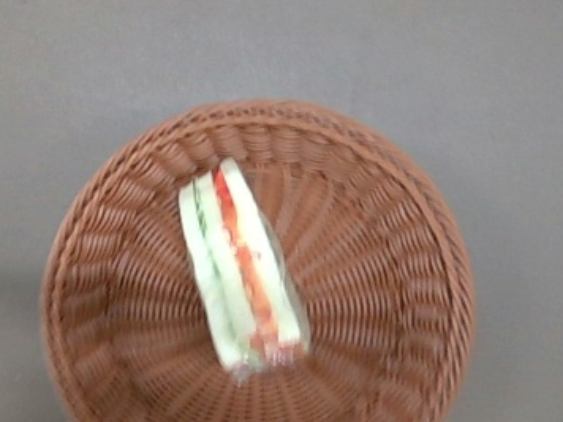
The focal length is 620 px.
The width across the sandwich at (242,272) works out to 6 cm.
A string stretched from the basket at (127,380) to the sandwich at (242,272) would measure 15 cm.
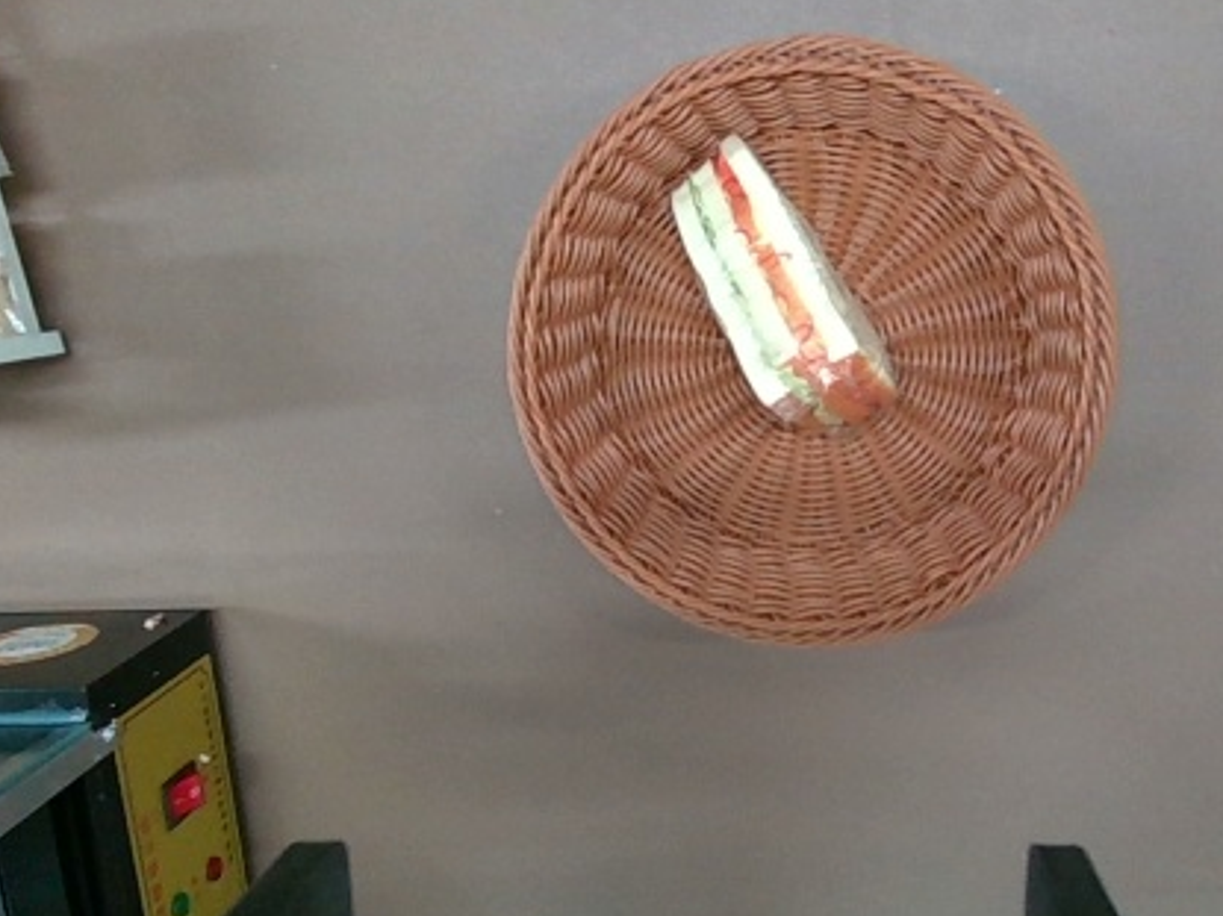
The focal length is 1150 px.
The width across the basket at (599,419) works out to 29 cm.
